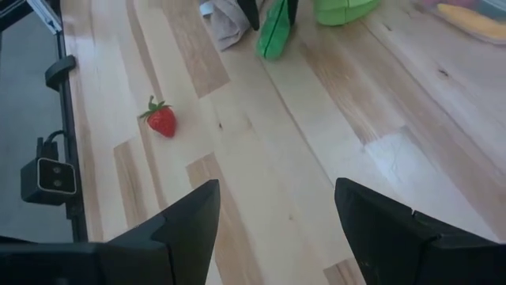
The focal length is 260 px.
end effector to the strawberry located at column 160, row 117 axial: 0.19 m
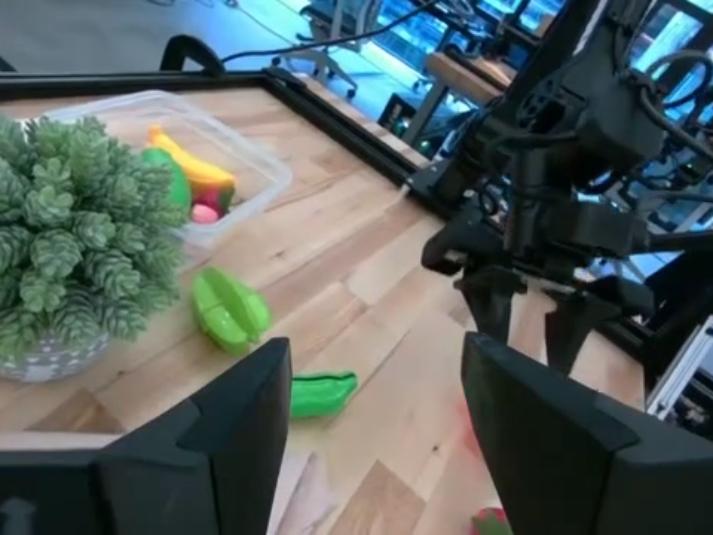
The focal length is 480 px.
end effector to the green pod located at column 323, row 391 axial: 0.20 m
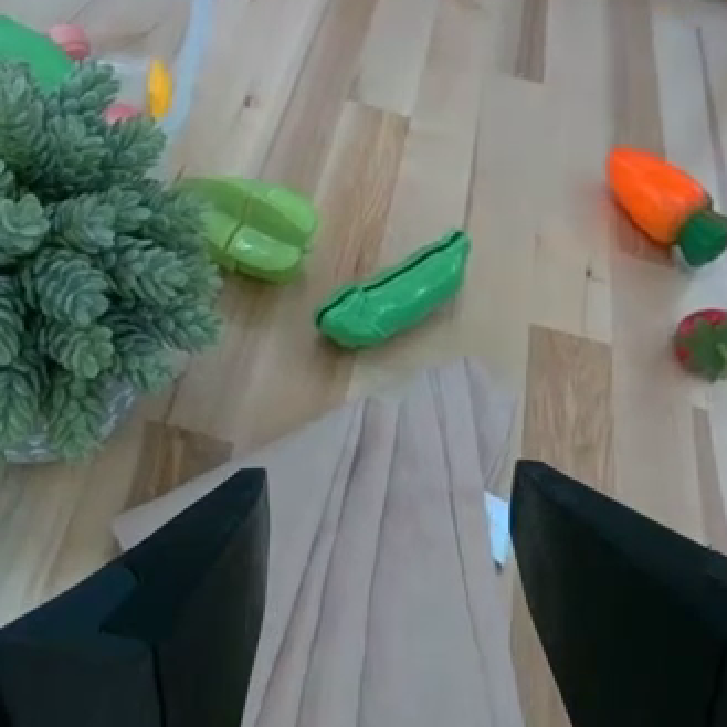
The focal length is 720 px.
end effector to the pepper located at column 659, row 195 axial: 0.33 m
